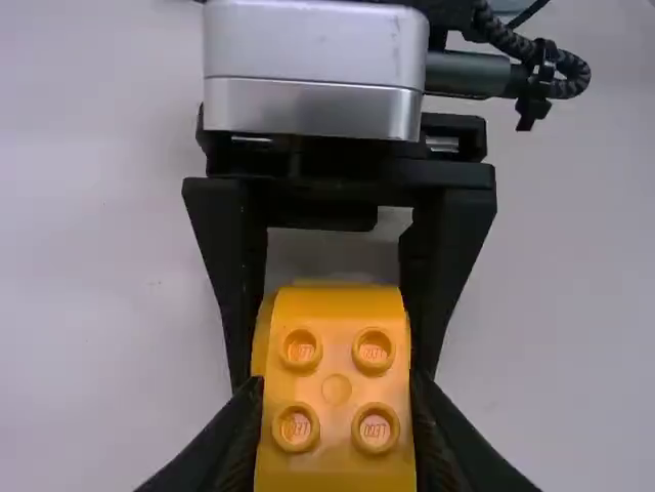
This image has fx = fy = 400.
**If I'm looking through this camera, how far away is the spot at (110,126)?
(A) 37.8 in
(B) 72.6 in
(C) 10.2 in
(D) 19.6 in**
C

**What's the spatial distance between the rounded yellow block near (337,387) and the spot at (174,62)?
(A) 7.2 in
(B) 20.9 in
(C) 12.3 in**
C

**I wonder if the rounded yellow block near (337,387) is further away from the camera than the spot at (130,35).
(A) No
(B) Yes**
A

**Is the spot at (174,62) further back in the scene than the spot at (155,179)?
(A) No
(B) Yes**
B

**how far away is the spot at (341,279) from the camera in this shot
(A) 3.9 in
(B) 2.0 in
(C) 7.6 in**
C

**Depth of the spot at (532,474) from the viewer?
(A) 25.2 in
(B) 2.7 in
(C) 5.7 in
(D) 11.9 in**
C

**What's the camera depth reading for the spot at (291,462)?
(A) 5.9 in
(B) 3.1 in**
B

